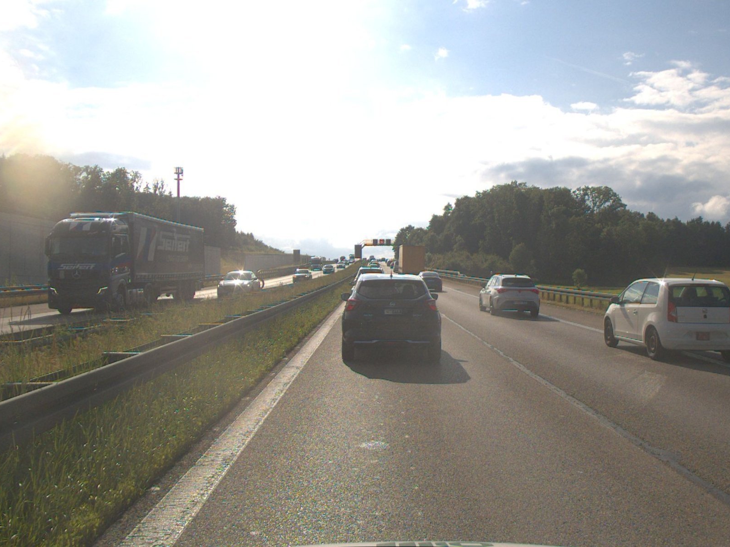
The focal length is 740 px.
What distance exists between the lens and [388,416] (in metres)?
8.01

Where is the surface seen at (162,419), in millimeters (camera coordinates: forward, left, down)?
(6478, 1754, 1207)

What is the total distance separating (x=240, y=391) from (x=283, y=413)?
42.6 inches

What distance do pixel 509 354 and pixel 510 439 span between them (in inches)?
289

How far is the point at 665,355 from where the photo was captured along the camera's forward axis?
43.3 ft

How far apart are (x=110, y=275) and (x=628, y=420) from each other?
86.5 feet

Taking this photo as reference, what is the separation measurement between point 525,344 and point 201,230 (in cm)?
3215

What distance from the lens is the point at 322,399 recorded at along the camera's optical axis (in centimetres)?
902

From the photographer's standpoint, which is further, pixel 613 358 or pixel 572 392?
pixel 613 358

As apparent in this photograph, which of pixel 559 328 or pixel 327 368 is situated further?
pixel 559 328

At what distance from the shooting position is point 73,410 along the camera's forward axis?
17.5ft

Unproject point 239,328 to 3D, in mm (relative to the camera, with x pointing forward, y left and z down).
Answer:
(12276, 2073, 865)

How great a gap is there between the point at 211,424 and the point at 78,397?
1.87m

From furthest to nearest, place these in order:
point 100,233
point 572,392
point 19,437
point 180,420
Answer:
point 100,233
point 572,392
point 180,420
point 19,437

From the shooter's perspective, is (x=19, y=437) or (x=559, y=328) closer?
(x=19, y=437)

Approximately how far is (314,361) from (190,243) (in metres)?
30.6

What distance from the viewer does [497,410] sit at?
8211 mm

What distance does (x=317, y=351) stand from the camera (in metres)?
14.3

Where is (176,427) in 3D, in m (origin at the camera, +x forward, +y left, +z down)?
(6.61, 1.67, 1.30)

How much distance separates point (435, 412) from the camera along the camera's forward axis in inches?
321

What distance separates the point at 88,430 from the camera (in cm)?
562

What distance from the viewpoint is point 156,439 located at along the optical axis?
19.0 ft

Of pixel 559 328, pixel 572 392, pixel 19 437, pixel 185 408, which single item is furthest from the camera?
pixel 559 328
